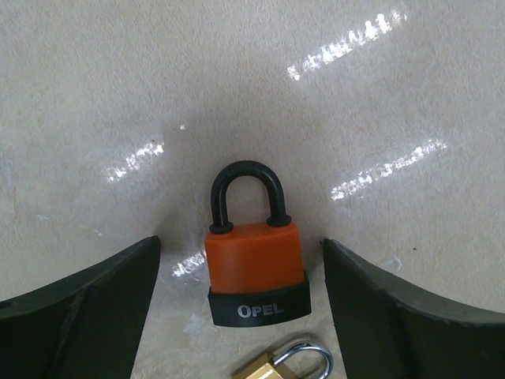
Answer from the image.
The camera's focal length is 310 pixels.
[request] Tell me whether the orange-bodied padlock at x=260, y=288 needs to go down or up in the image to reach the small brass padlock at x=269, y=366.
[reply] down
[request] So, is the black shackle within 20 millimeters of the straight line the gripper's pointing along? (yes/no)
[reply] no
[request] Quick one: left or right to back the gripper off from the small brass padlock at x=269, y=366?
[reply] left
